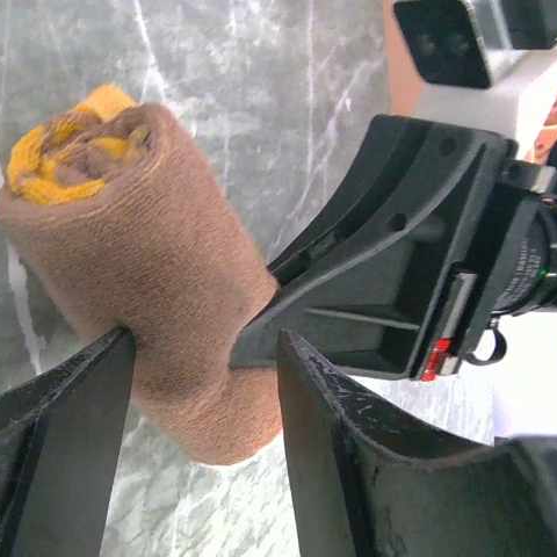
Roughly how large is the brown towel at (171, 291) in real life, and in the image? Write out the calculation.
Real size: about 13.6 cm
Opposite edges: (53, 119), (272, 439)
Apparent size = sqrt((272 - 53)^2 + (439 - 119)^2) = 388 px
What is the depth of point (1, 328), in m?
0.17
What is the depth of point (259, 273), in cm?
17.6
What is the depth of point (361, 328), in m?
0.20
